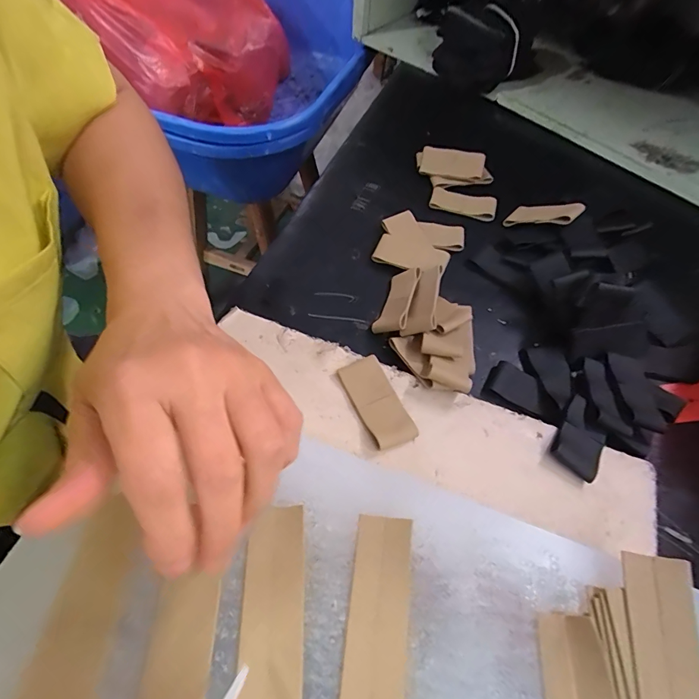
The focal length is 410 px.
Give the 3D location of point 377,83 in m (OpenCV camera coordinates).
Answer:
(0.099, -0.954, 1.462)

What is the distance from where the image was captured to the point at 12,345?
0.216 metres

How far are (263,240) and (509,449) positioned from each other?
0.769 m

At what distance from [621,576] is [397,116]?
0.483 m

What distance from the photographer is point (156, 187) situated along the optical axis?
0.874 ft

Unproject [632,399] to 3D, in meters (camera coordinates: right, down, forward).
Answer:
(0.191, 0.033, 0.274)

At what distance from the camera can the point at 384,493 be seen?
0.212 metres

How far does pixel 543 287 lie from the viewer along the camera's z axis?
318 millimetres

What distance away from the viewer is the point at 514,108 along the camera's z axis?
0.498m

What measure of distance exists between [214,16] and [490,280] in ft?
2.118

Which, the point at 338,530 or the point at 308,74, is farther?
the point at 308,74

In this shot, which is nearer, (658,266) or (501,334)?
(501,334)

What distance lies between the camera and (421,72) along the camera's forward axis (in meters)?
0.520

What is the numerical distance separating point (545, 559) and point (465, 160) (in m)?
0.353

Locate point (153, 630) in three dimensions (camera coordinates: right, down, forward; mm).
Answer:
(-84, 120, 174)

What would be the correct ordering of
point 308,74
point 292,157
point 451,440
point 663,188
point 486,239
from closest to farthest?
point 451,440 < point 486,239 < point 663,188 < point 292,157 < point 308,74

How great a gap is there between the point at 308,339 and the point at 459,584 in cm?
16.7

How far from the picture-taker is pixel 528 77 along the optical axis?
493 mm

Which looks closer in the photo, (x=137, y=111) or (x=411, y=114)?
(x=137, y=111)

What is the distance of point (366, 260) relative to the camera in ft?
1.161

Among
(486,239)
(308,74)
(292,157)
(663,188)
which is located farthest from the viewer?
(308,74)

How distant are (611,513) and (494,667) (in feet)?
0.375

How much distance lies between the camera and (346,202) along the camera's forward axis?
0.396m
